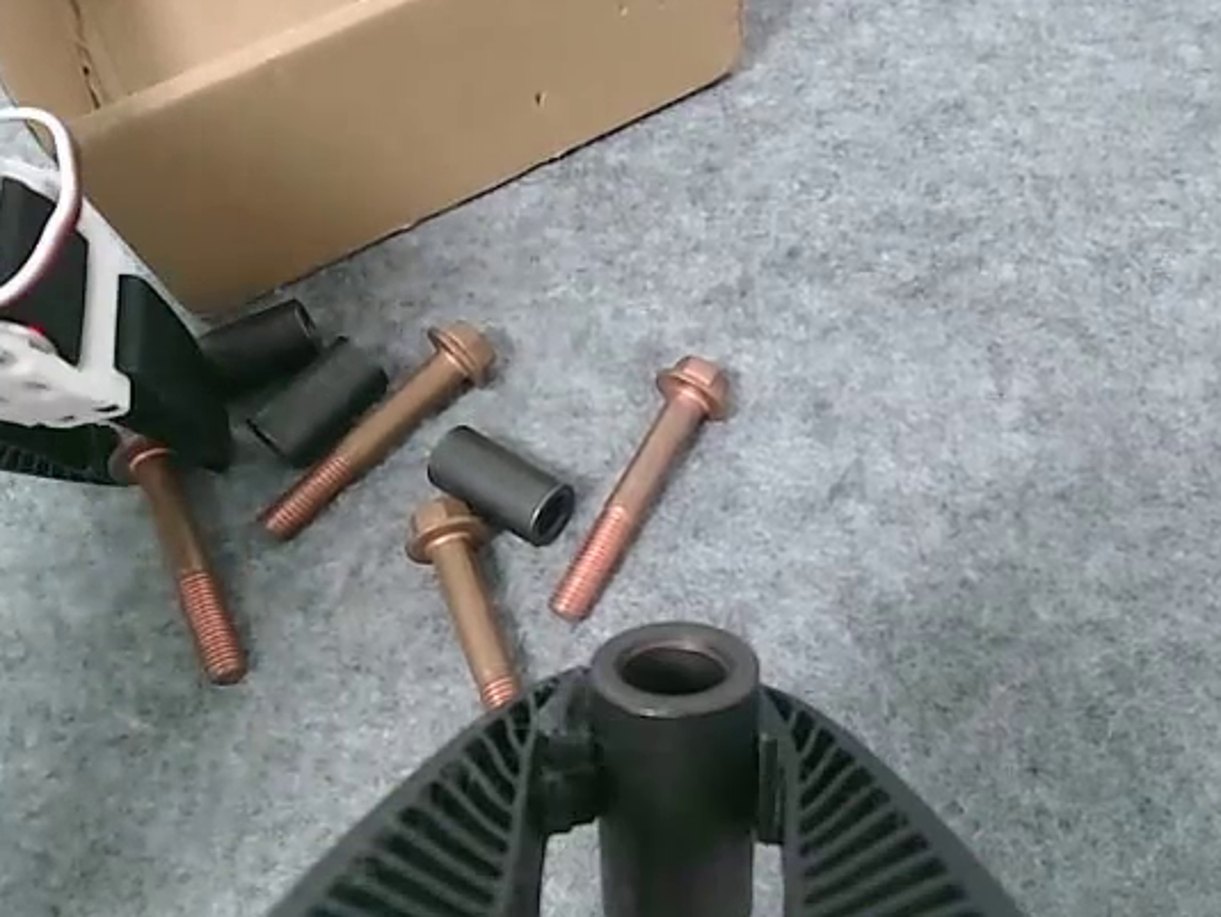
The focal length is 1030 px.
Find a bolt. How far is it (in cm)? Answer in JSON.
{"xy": [463, 360], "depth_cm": 27.6}
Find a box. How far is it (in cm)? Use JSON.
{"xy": [264, 131], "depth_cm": 26.6}
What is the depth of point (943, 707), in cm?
24.2
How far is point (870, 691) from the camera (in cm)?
24.5
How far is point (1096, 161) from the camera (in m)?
0.31
